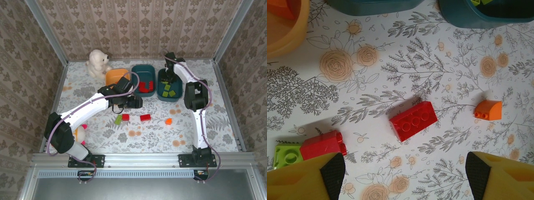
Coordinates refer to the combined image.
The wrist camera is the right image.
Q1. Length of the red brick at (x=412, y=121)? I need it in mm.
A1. 64 millimetres.

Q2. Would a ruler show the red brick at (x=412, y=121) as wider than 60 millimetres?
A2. No.

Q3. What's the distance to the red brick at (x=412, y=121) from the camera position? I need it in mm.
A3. 228 millimetres.

